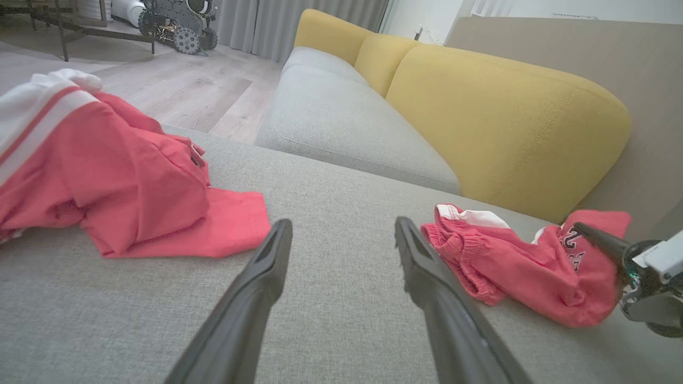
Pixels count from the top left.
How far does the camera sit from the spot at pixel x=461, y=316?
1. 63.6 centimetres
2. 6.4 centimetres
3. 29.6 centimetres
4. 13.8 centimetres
2
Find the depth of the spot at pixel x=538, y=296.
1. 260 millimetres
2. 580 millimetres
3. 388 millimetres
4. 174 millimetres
1
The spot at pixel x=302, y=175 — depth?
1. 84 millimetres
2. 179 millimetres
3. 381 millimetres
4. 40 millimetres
3
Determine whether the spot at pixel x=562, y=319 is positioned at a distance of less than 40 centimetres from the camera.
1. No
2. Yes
2
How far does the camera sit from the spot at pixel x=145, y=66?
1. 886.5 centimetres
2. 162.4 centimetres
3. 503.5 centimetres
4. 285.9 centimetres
2
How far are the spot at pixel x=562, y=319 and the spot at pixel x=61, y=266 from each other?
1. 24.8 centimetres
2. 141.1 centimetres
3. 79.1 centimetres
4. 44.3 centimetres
4
